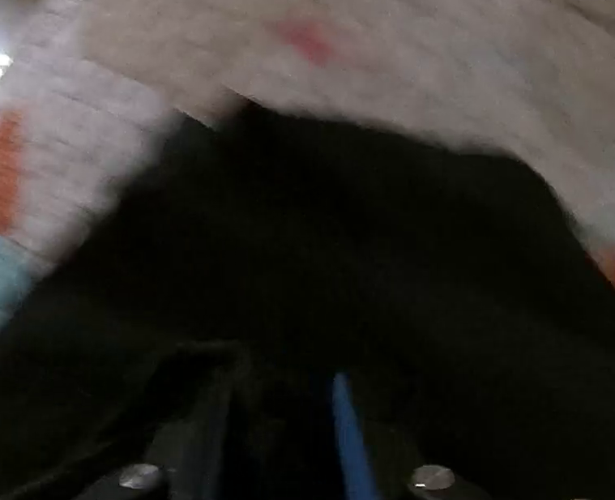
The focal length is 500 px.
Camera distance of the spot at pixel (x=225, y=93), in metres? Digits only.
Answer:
0.193
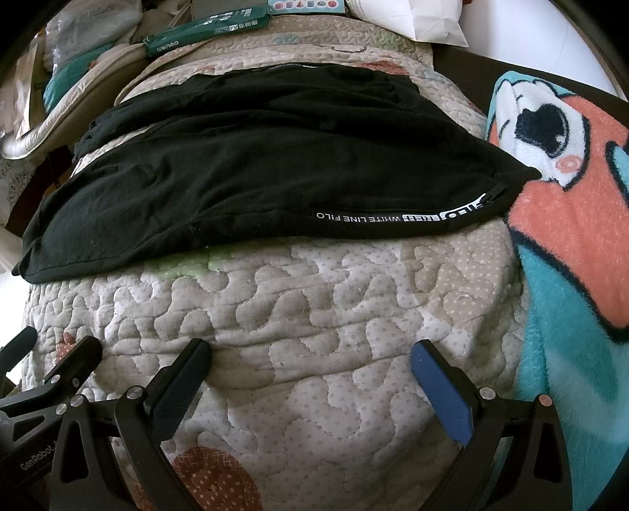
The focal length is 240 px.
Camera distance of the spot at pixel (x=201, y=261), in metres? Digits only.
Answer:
0.127
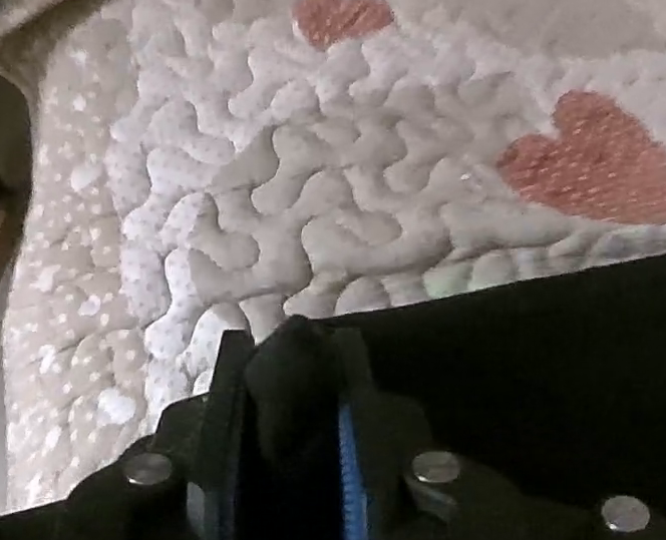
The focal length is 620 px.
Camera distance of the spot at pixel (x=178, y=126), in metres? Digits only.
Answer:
0.221
